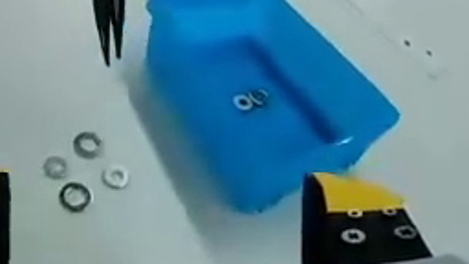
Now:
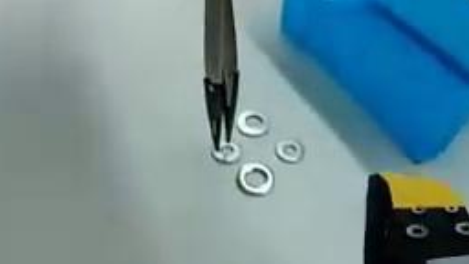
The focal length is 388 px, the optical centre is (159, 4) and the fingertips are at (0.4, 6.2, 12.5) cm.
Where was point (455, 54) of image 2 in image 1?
[323, 108]
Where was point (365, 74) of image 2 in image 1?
[213, 119]
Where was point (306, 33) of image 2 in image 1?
[166, 69]
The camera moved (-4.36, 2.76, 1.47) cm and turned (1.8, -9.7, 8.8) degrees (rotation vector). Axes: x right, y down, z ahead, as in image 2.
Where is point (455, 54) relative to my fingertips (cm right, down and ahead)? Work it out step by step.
In image 1: (323, 108)
Lens distortion: too large to triangulate
Depth by eye: about 22.8 cm
Right of the camera: about 22.3 cm
Down from the camera: about 3.7 cm
Offset = (right, down, depth) - fingertips = (22.3, 3.7, 22.8) - (0.4, 6.2, 12.5) = (21.9, -2.5, 10.3) cm
If I closed now, would that point be between the fingertips? no
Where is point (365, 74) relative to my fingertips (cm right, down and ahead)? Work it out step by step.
In image 1: (213, 119)
Lens distortion: too large to triangulate
Depth by eye: about 20.3 cm
Right of the camera: about 12.1 cm
Down from the camera: about 4.1 cm
Offset = (right, down, depth) - fingertips = (12.1, 4.1, 20.3) - (0.4, 6.2, 12.5) = (11.7, -2.1, 7.8) cm
If I closed now, would that point be between the fingertips? no
